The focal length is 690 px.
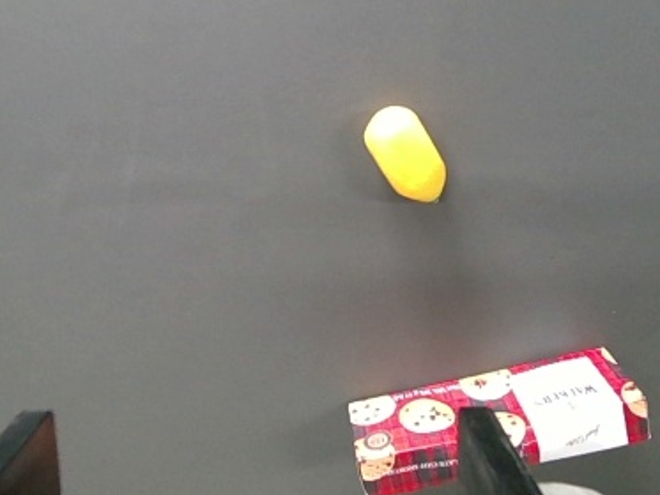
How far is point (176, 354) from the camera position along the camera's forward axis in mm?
630

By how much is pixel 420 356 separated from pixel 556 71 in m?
0.28

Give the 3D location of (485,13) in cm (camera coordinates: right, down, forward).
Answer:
(12.6, -19.1, 54.9)

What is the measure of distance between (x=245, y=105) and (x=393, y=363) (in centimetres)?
26.8

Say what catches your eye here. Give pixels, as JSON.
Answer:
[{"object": "box", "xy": [506, 414]}]

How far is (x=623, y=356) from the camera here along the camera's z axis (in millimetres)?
648

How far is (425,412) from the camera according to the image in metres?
0.61

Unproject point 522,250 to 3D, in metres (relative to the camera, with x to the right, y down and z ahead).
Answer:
(0.169, 0.001, 0.611)

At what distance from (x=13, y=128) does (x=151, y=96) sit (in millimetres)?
122

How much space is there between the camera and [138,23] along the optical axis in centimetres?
54.1

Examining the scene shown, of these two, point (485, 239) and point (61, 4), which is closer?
point (61, 4)

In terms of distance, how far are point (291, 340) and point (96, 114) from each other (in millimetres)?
262

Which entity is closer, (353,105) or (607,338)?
(353,105)

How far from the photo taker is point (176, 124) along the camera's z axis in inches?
22.36

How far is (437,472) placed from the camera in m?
0.59

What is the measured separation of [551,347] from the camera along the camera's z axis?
64.0cm

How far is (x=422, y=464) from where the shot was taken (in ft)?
1.89

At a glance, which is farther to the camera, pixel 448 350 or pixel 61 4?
pixel 448 350
